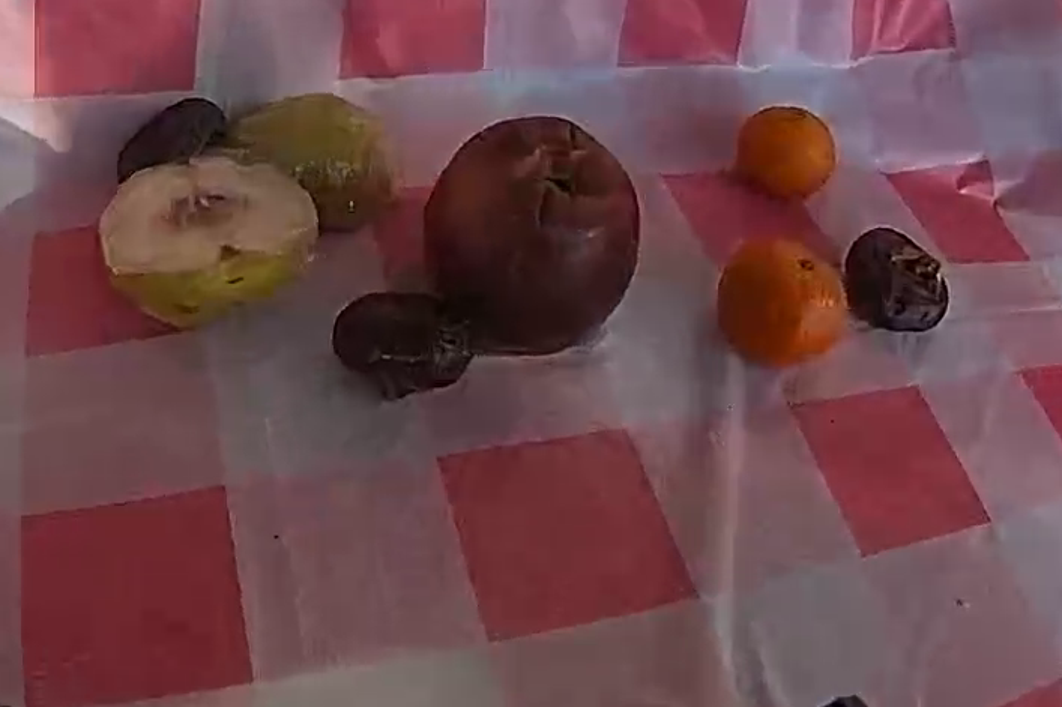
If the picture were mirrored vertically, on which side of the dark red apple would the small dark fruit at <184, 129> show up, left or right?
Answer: left
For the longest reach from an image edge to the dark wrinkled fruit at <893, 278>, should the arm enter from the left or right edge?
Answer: left
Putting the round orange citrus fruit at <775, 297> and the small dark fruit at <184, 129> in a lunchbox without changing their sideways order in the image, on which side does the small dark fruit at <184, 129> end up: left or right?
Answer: left
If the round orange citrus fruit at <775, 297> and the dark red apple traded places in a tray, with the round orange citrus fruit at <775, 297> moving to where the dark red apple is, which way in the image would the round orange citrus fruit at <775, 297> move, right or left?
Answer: left
